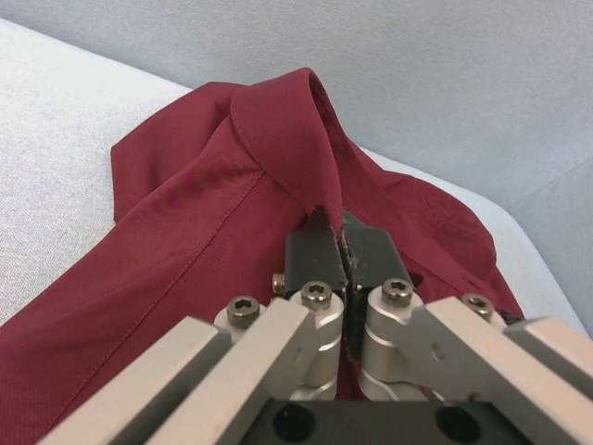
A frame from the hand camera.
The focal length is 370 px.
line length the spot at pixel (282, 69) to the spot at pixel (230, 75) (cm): 5.1
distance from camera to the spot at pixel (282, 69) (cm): 35.9
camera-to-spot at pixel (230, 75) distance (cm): 35.8
